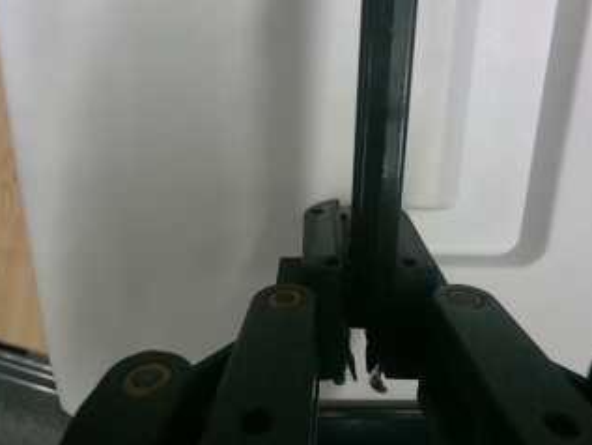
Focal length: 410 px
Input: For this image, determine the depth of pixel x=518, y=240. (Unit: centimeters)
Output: 17.9 cm
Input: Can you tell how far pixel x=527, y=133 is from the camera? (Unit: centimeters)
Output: 16.7 cm
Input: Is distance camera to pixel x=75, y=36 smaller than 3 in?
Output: no
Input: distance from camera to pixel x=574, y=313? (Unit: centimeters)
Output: 18.0 cm
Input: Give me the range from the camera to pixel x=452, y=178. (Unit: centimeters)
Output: 17.4 cm
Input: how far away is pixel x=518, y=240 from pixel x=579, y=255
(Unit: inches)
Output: 1.0 in
